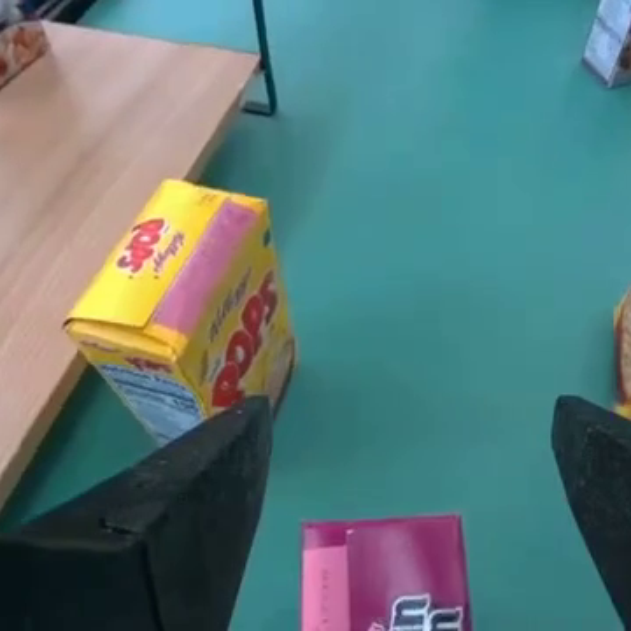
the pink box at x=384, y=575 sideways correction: 0.5 cm to the left
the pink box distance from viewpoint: 13.7 cm
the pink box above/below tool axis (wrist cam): 4.9 cm down
